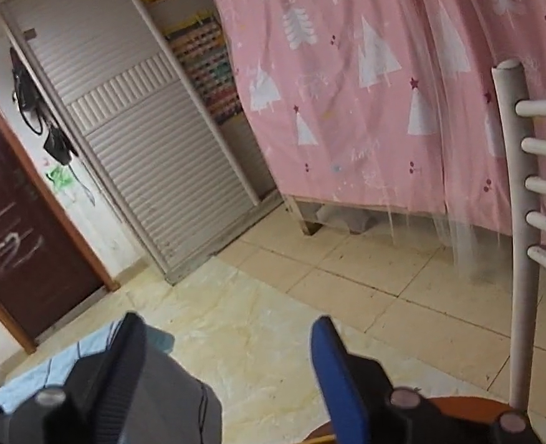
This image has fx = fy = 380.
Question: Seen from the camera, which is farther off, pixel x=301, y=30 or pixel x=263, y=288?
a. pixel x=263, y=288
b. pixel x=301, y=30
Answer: a

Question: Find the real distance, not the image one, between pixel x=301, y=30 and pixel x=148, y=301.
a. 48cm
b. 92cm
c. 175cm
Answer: c

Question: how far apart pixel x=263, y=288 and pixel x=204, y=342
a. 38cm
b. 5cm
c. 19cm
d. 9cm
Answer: a

